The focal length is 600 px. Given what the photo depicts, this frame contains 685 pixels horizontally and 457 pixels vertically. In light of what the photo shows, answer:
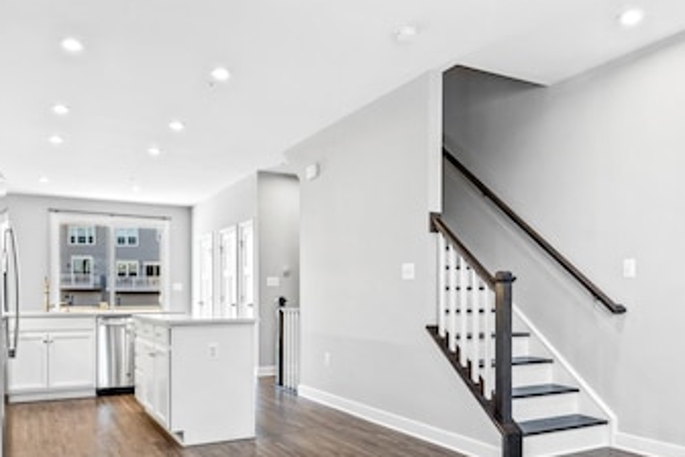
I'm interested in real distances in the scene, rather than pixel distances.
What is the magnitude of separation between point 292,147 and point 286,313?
6.39 ft

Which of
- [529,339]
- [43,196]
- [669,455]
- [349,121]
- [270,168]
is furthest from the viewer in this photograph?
[43,196]

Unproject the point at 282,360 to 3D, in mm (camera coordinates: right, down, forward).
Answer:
(-706, 1594, 7137)

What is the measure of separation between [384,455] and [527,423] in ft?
3.30

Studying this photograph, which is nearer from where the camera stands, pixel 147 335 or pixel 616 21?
pixel 616 21

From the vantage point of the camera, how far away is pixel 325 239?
19.8ft

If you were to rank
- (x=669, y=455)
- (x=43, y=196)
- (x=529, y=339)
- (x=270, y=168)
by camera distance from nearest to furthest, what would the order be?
(x=669, y=455) < (x=529, y=339) < (x=270, y=168) < (x=43, y=196)

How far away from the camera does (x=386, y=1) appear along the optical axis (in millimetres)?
3523

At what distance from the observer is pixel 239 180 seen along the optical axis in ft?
28.7

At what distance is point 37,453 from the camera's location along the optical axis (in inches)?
164

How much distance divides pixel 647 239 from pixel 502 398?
146 centimetres

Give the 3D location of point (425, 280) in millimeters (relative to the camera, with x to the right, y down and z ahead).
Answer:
(632, 405, 4501)

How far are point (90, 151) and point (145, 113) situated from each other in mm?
1794

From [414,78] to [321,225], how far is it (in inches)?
77.9

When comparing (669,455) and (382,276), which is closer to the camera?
(669,455)

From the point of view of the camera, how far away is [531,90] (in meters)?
5.03

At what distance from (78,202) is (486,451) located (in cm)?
857

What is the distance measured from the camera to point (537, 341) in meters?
4.67

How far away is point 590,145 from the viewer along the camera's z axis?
4441 millimetres

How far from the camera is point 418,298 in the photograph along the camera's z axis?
4.54 meters

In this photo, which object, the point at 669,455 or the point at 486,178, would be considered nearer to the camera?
the point at 669,455

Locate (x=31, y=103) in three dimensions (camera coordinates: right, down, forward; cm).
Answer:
(-261, -103, 541)

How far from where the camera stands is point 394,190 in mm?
4931
